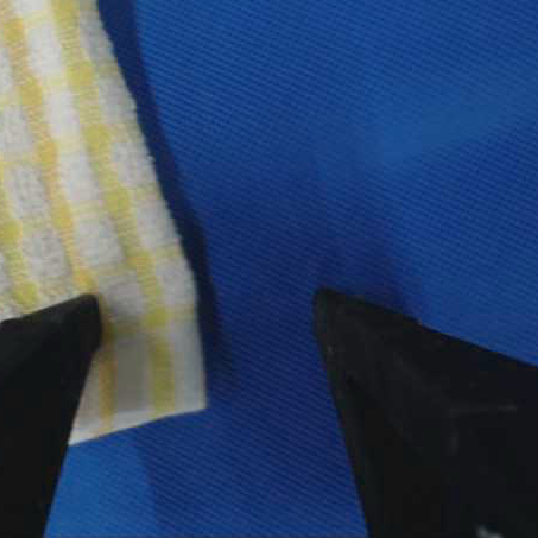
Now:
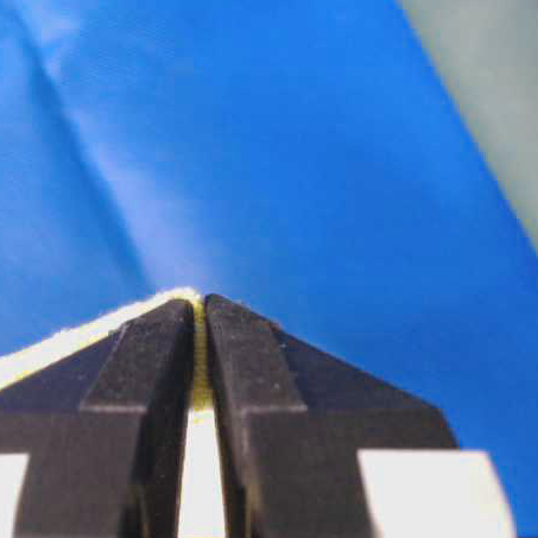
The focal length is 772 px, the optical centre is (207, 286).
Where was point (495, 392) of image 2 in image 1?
out of view
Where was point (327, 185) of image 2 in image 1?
out of view
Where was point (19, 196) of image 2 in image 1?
out of view
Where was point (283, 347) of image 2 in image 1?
on the gripper
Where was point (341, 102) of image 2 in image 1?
out of view
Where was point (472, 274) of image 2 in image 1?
out of view
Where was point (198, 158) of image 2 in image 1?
out of view
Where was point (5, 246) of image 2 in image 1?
out of view
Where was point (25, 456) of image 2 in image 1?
moved
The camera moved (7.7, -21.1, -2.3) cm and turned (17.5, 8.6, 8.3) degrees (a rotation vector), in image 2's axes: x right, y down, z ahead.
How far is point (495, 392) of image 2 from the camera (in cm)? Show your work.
Match in image 1: out of view, so can't triangulate
Depth ~ 23.7 cm
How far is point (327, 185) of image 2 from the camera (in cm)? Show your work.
Match in image 1: out of view, so can't triangulate
Depth ~ 25.1 cm
